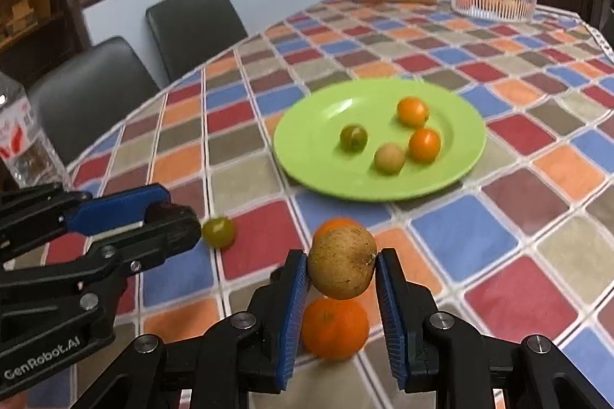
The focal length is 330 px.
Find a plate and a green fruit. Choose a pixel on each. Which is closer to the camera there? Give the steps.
Plate: pixel (315, 127), depth ≈ 36.6 cm
Green fruit: pixel (219, 232), depth ≈ 24.5 cm
Comparison: 24.5 < 36.6
Closer: green fruit
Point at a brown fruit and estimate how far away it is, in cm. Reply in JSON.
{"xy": [343, 267], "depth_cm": 11.0}
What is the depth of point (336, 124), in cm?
37.1
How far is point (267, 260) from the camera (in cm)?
24.4
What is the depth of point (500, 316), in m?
0.186
